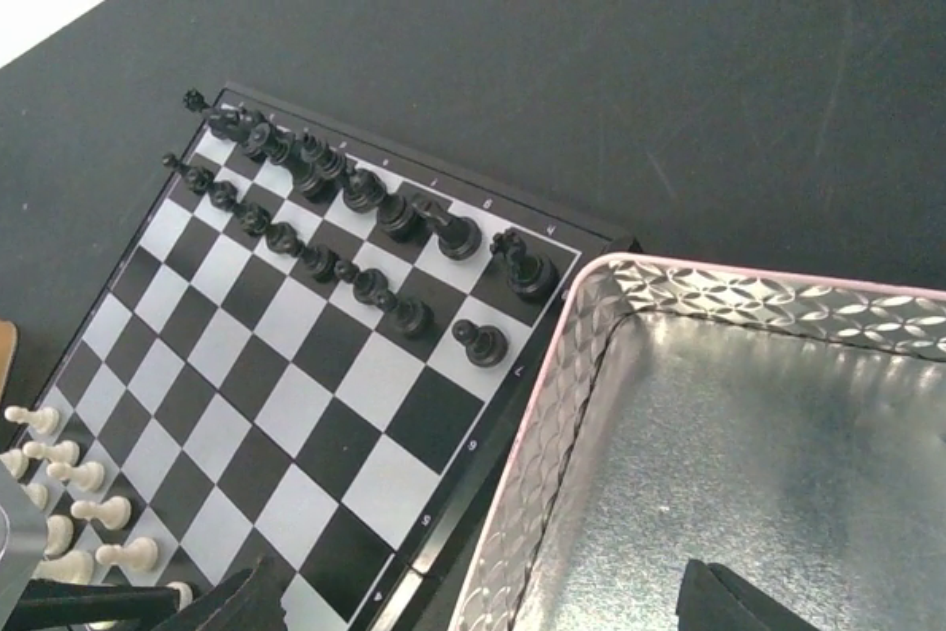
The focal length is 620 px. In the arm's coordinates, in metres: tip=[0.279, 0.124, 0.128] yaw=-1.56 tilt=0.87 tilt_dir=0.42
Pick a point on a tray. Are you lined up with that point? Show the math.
Tray: pixel (771, 425)
Going straight down, the gripper lands at: (640, 597)
Offset right in the image ≈ 0.045 m
Offset up in the image ≈ 0.051 m
Image right, in the arm's axes = (cos(yaw), sin(yaw)) = (cos(-1.56), sin(-1.56)) = (0.011, -1.000)
Image up, in the arm's axes = (-sin(yaw), cos(yaw)) = (1.000, 0.011)
Move = offset right × image right + offset up × image up = 0.045 × (0.011, -1.000) + 0.051 × (1.000, 0.011) = (0.051, -0.044) m
Target = tip + move = (0.279, 0.124) + (0.051, -0.044) = (0.330, 0.080) m
Distance to move = √(0.051² + (-0.044)²) = 0.067 m
Lined up (within 0.02 m)? 0.067 ≥ 0.02, so no
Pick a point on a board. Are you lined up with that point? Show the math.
Board: pixel (266, 420)
Going straight down, the gripper lands at: (640, 597)
Offset right in the image ≈ -0.152 m
Offset up in the image ≈ 0.074 m
Image right, in the arm's axes = (cos(yaw), sin(yaw)) = (cos(-1.56), sin(-1.56)) = (0.011, -1.000)
Image up, in the arm's axes = (-sin(yaw), cos(yaw)) = (1.000, 0.011)
Move = offset right × image right + offset up × image up = -0.152 × (0.011, -1.000) + 0.074 × (1.000, 0.011) = (0.072, 0.153) m
Target = tip + move = (0.279, 0.124) + (0.072, 0.153) = (0.351, 0.277) m
Distance to move = √(0.072² + 0.153²) = 0.169 m
Lined up (within 0.02 m)? 0.169 ≥ 0.02, so no
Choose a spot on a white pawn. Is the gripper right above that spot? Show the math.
White pawn: pixel (110, 512)
Going straight down, the gripper lands at: (640, 597)
Offset right in the image ≈ -0.239 m
Offset up in the image ≈ 0.038 m
Image right, in the arm's axes = (cos(yaw), sin(yaw)) = (cos(-1.56), sin(-1.56)) = (0.011, -1.000)
Image up, in the arm's axes = (-sin(yaw), cos(yaw)) = (1.000, 0.011)
Move = offset right × image right + offset up × image up = -0.239 × (0.011, -1.000) + 0.038 × (1.000, 0.011) = (0.035, 0.239) m
Target = tip + move = (0.279, 0.124) + (0.035, 0.239) = (0.314, 0.363) m
Distance to move = √(0.035² + 0.239²) = 0.242 m
Lined up (within 0.02 m)? 0.242 ≥ 0.02, so no
